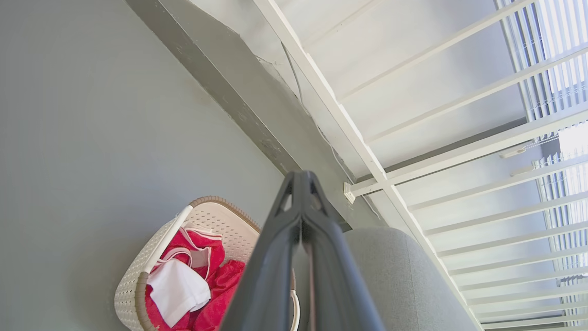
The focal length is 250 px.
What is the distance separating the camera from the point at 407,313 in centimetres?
52.5

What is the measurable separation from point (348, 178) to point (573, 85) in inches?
31.27

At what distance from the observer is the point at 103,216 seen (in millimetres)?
410

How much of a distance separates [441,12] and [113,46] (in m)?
0.94

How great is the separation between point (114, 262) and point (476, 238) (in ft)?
4.57

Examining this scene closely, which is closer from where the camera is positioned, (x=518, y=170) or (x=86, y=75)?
(x=86, y=75)

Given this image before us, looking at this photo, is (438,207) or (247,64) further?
(438,207)

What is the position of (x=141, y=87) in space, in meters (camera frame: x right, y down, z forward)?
(-0.339, -0.173, 0.551)

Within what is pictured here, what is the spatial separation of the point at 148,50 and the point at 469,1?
37.26 inches

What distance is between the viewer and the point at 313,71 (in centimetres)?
75.5

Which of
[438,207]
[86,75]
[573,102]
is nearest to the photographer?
[86,75]

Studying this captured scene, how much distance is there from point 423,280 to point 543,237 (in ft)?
2.99

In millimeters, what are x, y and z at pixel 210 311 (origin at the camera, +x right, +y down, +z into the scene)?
(-137, 241, 411)

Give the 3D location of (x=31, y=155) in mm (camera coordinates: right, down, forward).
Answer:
(-396, -15, 360)

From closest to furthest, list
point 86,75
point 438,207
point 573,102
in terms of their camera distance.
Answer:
point 86,75 → point 573,102 → point 438,207

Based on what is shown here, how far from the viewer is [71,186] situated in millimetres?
389

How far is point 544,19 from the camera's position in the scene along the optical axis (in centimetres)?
64.3

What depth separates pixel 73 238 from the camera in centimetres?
36.8

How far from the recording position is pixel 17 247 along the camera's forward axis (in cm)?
31.4

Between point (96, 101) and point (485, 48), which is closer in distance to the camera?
point (96, 101)

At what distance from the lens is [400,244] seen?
66.0 centimetres

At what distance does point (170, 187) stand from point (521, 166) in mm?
1211

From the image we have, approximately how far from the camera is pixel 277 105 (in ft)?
2.84
